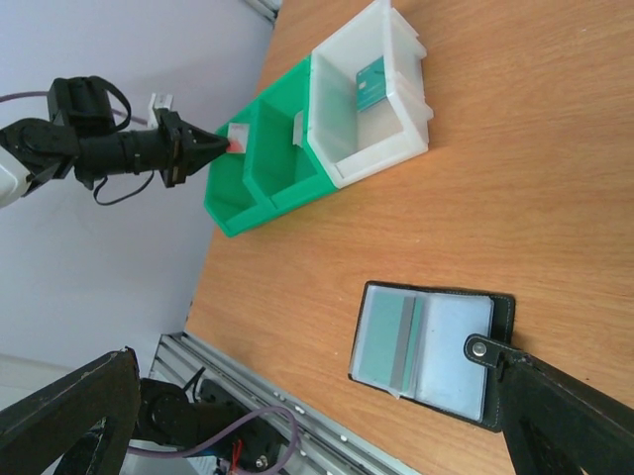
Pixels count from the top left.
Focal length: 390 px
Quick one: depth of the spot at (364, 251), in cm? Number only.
44.2
